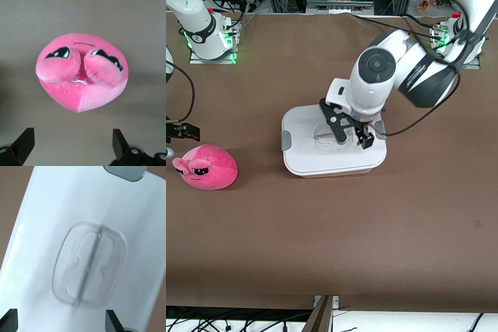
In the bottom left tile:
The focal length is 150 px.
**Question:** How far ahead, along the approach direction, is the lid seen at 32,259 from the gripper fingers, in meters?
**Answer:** Approx. 0.074 m.

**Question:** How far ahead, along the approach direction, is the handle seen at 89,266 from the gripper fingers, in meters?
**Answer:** Approx. 0.085 m.

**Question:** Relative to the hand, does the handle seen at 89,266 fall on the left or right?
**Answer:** right

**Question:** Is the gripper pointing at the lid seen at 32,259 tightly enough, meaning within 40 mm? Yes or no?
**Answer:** no

